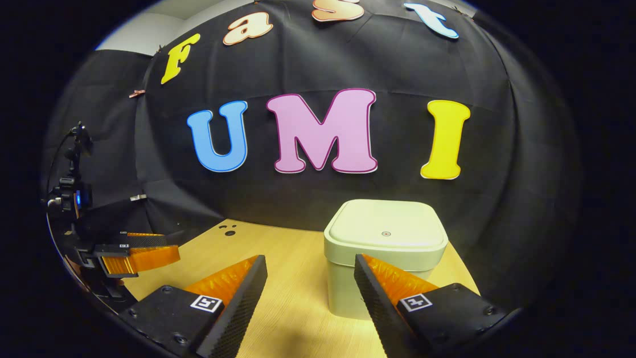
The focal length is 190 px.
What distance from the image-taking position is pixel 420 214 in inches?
12.28

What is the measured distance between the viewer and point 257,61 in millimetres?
499

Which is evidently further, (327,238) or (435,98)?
(435,98)

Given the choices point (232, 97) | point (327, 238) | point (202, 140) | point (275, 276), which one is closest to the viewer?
point (327, 238)

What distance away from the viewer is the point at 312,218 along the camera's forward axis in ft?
2.38

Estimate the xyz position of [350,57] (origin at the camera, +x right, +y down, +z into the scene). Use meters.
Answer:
(0.106, -0.428, 0.438)

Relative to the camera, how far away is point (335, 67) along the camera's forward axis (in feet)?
1.52

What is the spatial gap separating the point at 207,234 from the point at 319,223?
1.810 feet

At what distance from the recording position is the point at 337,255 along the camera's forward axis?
0.844 feet

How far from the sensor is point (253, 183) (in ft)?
2.31

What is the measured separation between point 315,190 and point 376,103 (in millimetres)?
393

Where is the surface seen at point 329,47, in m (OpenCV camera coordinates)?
(0.045, -0.482, 0.437)

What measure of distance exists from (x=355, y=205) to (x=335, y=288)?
0.21 m

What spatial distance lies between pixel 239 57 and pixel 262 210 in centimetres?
73.2

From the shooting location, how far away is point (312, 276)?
1.592 feet

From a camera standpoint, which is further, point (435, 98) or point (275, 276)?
point (275, 276)

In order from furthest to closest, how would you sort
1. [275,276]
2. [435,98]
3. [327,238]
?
[275,276] > [435,98] > [327,238]

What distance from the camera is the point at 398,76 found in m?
0.42

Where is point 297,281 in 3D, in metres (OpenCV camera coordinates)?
(-0.059, 0.355, 0.470)

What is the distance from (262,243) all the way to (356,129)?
0.61 m

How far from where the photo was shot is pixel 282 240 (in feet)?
2.34

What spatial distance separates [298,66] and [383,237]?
0.59 metres

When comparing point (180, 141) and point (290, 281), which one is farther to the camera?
point (180, 141)
